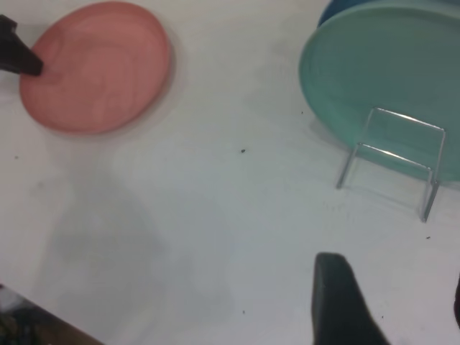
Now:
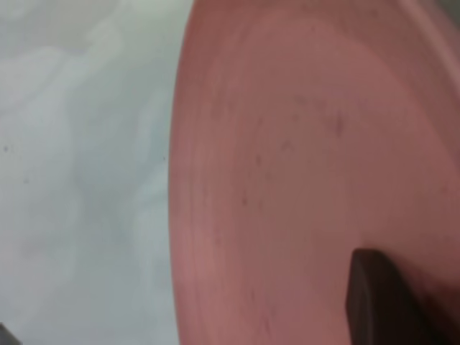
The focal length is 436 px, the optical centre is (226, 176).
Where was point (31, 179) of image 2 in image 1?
[45, 188]
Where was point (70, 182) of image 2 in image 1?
[83, 189]
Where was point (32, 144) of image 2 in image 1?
[43, 161]
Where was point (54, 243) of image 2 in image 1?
[75, 236]
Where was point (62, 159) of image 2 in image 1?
[74, 172]
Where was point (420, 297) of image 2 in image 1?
on the gripper
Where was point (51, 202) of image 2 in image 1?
[67, 205]
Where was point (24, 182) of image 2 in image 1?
[38, 191]
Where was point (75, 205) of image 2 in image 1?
[90, 206]
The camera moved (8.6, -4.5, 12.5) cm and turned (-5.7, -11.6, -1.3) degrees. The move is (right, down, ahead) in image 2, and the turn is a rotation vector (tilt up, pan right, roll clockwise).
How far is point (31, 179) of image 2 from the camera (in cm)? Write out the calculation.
In image 1: (45, 188)
Lens distortion: small
With the camera's turn undone = (45, 188) rotated by (5.7, 11.6, 1.3) degrees = (142, 142)
Parallax in x = 142 - 31 = 111 px
Pixels from centre = 142 - 226 = -84 px
Depth = (focal length · move right - pixels from centre · move ahead) / parallax = (436 · 8.6 - (-84) · 12.5) / 111 = (3749.6 - (-1050)) / 111 = 4799.6 / 111 = 43.2 cm
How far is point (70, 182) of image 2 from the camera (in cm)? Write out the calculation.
In image 1: (83, 189)
Lens distortion: small
With the camera's turn undone = (83, 189) rotated by (5.7, 11.6, 1.3) degrees = (176, 144)
Parallax in x = 176 - 70 = 106 px
Pixels from centre = 176 - 226 = -50 px
Depth = (focal length · move right - pixels from centre · move ahead) / parallax = (436 · 8.6 - (-50) · 12.5) / 106 = (3749.6 - (-625)) / 106 = 4374.6 / 106 = 41.3 cm
